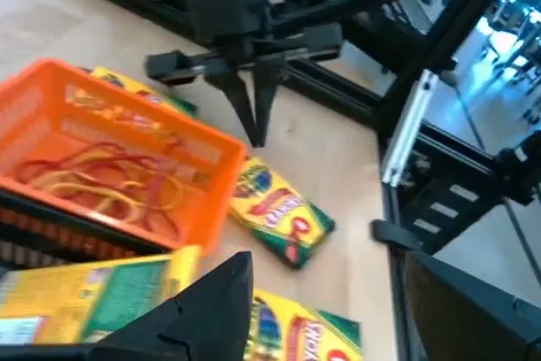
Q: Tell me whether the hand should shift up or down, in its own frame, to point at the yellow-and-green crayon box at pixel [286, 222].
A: Down.
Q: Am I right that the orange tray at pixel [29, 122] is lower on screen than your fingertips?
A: No.
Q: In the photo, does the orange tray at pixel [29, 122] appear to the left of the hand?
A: Yes.
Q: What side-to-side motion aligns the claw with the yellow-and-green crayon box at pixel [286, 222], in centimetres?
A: Left: 1.7 centimeters.
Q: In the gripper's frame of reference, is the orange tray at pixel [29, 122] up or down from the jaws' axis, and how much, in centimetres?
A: Up: 1.9 centimeters.
